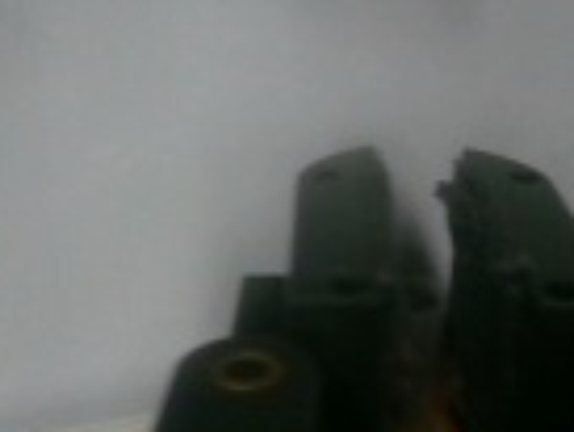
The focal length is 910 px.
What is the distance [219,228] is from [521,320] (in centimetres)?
5.4

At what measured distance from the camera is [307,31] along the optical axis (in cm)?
12.4

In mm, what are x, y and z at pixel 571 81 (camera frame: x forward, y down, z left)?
(122, -18, -39)

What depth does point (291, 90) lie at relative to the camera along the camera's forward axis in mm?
122

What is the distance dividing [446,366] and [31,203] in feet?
0.191

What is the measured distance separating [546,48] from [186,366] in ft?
0.251

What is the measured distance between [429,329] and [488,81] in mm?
43

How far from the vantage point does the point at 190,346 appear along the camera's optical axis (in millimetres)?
114

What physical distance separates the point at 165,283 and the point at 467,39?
5.2 cm

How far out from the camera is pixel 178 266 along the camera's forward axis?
0.116 metres

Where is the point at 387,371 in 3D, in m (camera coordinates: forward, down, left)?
(0.076, 0.013, -0.008)

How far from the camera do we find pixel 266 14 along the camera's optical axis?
0.410ft

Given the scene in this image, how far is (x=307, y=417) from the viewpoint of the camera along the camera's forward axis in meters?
0.064

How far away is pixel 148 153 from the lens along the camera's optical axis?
0.393ft

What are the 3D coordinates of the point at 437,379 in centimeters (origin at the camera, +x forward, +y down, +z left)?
(9.1, 1.6, -1.5)

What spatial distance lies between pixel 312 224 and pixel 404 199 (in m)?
0.026

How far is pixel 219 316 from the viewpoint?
11.4 cm

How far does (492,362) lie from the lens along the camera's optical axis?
0.251 feet
